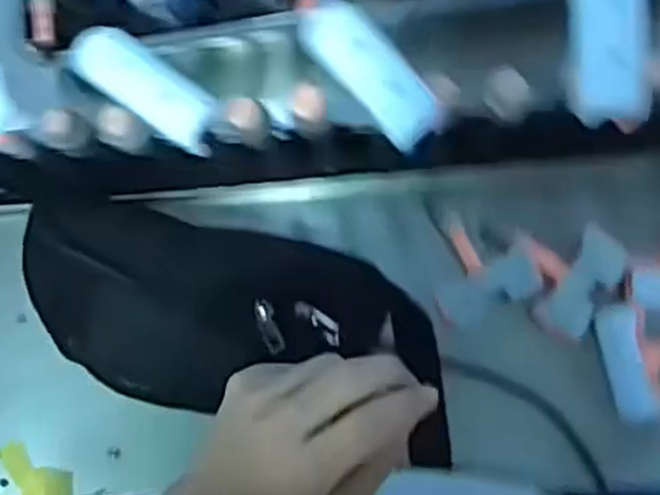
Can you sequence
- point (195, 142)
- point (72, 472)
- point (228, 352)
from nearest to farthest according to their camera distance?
1. point (195, 142)
2. point (228, 352)
3. point (72, 472)

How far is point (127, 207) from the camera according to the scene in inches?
26.23

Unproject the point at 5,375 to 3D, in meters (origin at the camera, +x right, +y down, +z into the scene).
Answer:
(-0.271, 0.107, 0.681)

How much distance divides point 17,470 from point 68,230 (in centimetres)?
20.1

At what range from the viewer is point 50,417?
2.211 feet

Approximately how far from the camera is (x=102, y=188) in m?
0.669

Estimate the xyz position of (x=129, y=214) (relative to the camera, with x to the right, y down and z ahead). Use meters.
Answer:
(-0.161, -0.026, 0.662)

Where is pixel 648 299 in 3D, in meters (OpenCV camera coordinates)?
(0.236, 0.039, 0.637)

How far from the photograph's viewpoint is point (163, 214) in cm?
66.8

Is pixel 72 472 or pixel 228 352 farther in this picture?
pixel 72 472

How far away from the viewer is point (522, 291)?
626 mm

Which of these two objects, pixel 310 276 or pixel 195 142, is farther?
pixel 310 276

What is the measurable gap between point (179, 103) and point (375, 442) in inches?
7.72

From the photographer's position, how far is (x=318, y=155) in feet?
2.099

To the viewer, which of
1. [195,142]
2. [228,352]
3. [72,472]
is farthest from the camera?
[72,472]

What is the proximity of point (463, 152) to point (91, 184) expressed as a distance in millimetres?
296

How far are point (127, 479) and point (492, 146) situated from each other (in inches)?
15.16

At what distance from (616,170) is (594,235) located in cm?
7.1

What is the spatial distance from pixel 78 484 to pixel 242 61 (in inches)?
14.43

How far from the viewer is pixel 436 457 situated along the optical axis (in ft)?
2.074

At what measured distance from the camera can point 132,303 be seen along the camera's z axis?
0.614 m

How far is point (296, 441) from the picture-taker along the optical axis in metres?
0.410
